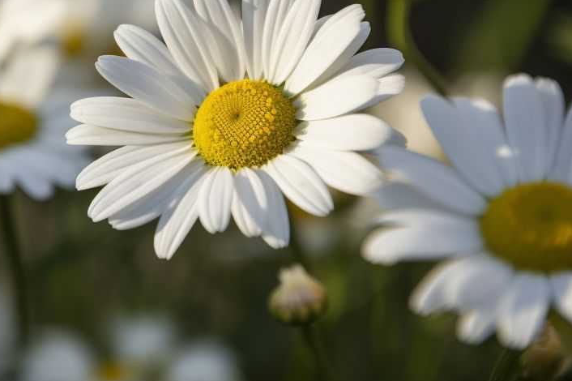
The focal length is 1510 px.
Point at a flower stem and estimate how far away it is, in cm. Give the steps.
Pixel: (15, 264)
Edge pixels: (3, 194), (27, 341)
Apparent size = sqrt((27 - 3)^2 + (341 - 194)^2) = 149 px
Actual size: about 2.3 cm
Depth = focal length * actual size / apparent size = 1510 * 2.3 / 149 = 23.3 cm
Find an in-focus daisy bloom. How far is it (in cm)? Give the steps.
Pixel: (237, 112)
Edge pixels: (77, 180), (397, 53)
Apparent size = sqrt((397 - 77)^2 + (180 - 53)^2) = 344 px
Actual size: about 4.6 cm
Depth = focal length * actual size / apparent size = 1510 * 4.6 / 344 = 20.2 cm
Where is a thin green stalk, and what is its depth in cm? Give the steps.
Pixel: (409, 43)
Edge pixels: (389, 1), (441, 96)
Apparent size = sqrt((441 - 389)^2 + (96 - 1)^2) = 108 px
Actual size: about 1.7 cm
Depth = focal length * actual size / apparent size = 1510 * 1.7 / 108 = 23.8 cm
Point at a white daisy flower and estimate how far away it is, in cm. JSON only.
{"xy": [543, 215], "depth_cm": 19.4}
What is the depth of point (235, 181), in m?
0.20
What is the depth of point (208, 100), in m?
0.21
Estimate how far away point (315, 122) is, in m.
0.20
